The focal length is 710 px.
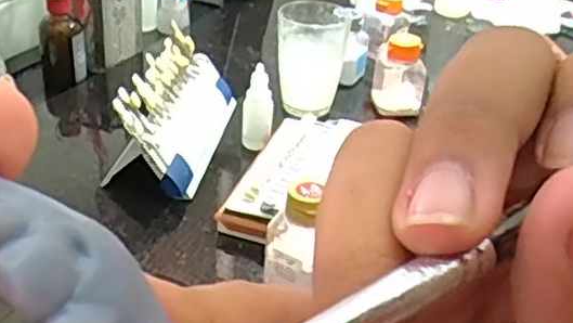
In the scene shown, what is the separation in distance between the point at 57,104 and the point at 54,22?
0.090m

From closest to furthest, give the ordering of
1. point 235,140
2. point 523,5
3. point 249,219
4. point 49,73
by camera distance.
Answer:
point 249,219
point 235,140
point 49,73
point 523,5

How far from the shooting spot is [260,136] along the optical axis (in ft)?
1.942

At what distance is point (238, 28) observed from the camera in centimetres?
87.3

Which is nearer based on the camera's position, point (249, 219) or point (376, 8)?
point (249, 219)

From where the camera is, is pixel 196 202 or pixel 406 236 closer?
pixel 406 236

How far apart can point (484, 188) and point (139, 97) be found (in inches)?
17.59

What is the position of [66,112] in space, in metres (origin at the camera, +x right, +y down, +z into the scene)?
(-0.228, -0.051, 0.728)

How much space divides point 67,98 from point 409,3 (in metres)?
0.456

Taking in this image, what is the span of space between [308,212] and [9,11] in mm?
502

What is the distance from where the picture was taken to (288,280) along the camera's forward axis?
0.437 m

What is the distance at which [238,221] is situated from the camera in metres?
0.489

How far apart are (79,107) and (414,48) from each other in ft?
1.133

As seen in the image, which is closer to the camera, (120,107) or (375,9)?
(120,107)

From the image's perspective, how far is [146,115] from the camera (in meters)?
0.523

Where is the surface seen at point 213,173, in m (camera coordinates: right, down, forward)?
(-0.058, 0.010, 0.560)

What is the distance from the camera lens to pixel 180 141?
54.5 centimetres

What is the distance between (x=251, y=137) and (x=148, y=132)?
4.11 inches

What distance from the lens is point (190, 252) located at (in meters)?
0.482

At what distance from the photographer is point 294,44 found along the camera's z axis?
0.624 m

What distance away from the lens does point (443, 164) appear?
0.098 m

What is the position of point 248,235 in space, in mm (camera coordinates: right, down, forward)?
(-26, 51, 490)

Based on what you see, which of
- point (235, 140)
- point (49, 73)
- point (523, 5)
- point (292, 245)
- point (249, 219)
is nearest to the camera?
point (292, 245)
